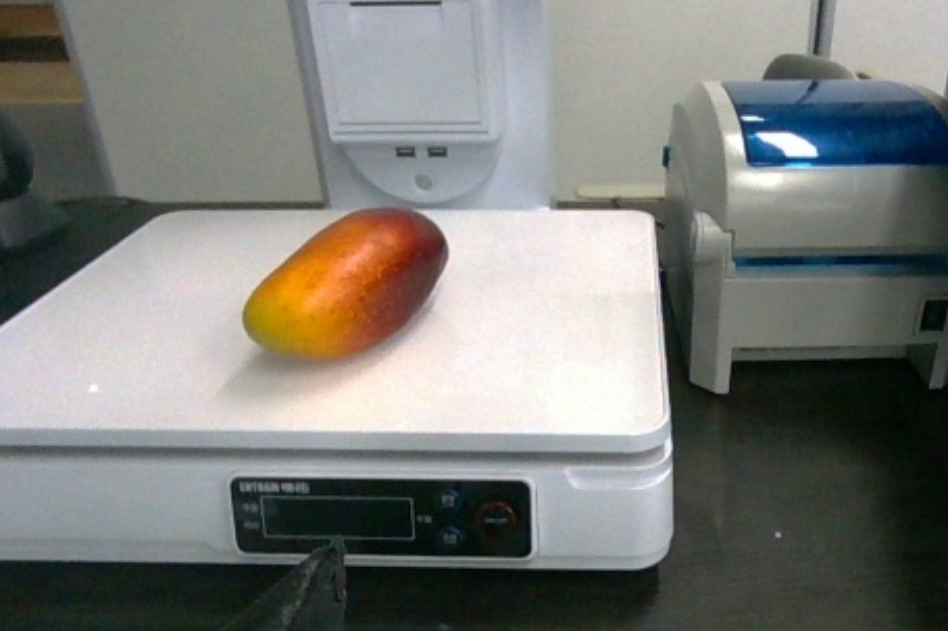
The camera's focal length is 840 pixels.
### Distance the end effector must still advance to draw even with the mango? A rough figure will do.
28 cm

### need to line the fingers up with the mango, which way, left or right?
left

